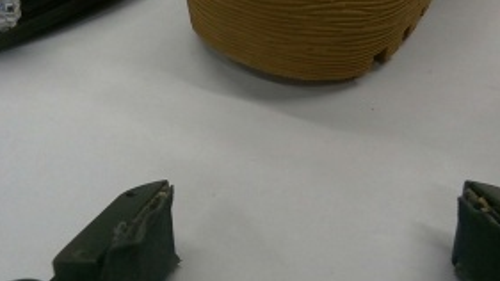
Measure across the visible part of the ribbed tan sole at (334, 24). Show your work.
True size: about 8.2 cm
Edge pixels: (193, 24), (415, 24)
Size in the image = 415 - 193 = 222 px
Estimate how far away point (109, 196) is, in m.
0.12
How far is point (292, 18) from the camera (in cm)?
11.7
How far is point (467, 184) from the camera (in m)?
0.09
